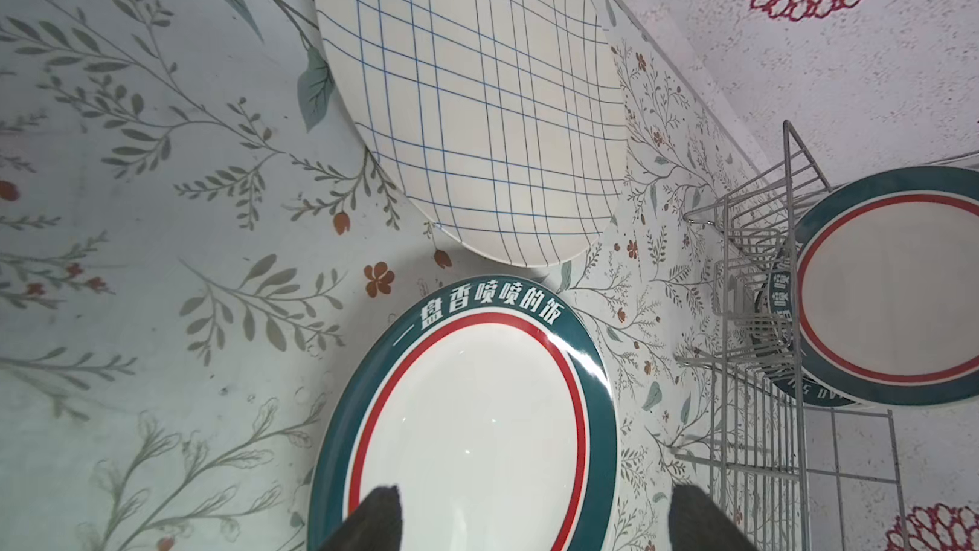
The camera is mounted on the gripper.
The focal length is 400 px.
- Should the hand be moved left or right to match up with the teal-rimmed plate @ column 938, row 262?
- Right
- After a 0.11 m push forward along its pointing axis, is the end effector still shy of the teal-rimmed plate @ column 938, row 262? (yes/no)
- Yes
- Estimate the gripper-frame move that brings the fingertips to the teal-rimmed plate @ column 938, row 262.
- Right by 0.323 m; down by 0.051 m; forward by 0.235 m
